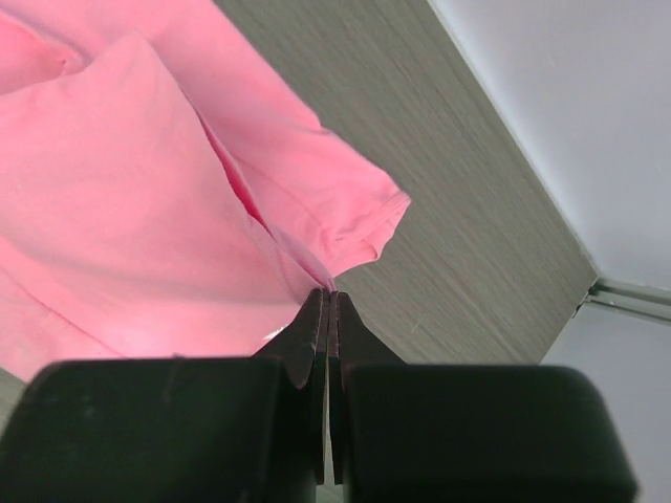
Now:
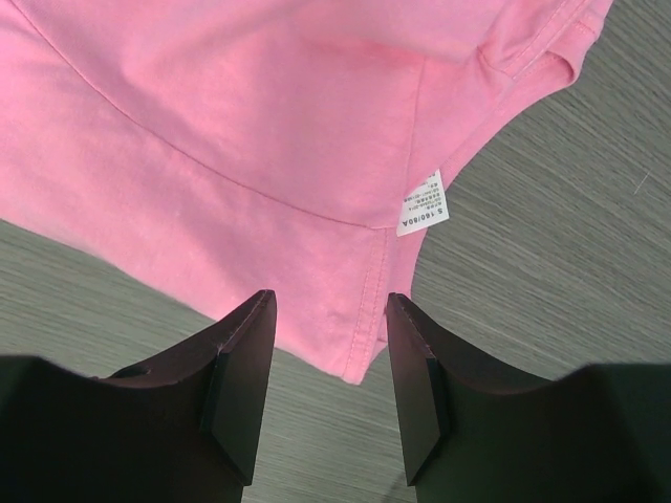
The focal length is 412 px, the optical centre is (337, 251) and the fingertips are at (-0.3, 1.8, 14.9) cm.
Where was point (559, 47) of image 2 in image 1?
[369, 238]
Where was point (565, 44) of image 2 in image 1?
[373, 237]
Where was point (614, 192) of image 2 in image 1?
[399, 330]
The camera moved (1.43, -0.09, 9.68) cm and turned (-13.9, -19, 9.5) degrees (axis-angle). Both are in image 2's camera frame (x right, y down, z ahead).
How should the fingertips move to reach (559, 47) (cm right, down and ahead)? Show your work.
Same point in image 1: (369, 238)
Lens distortion: small
Without the rotation = (369, 238) rotated by (13.9, 19, -9.5) degrees = (508, 111)
Parallax in y = 111 − 47 = 64 px
Pixels from centre = 111 − 251 = -140 px
Depth = (focal length × move down − pixels from centre × move ahead) ÷ parallax = (412 × (-0.09) − (-140) × 9.68) ÷ 64 = (-37.08 − (-1355.2)) ÷ 64 = 1318.12 ÷ 64 = 20.6 cm
Right of the camera ≈ 11.3 cm
Down from the camera ≈ -10.3 cm
From the fingertips = (right, down, depth) − fingertips = (11.3, -10.3, 20.6) − (-0.3, 1.8, 14.9) = (11.6, -12.1, 5.7) cm
Between the fingers? no
